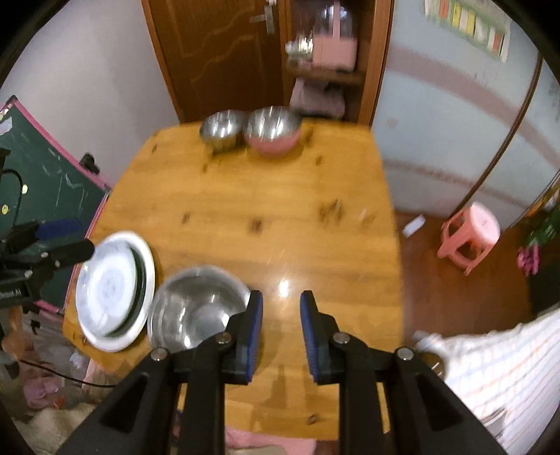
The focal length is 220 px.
| camera depth of the round wooden table at column 265, row 209 | 37 cm |
| camera-to-polished metal bowl at column 220, row 131 distance | 44 cm |
| the stacked white plates at column 112, row 290 distance to camera | 29 cm |
| the large steel bowl at column 196, row 308 distance from viewpoint | 28 cm |
| the pink bowl at column 275, row 141 z-depth | 37 cm |
| less depth (point column 345, row 81 vs point column 432, row 173) | point column 345, row 81 |
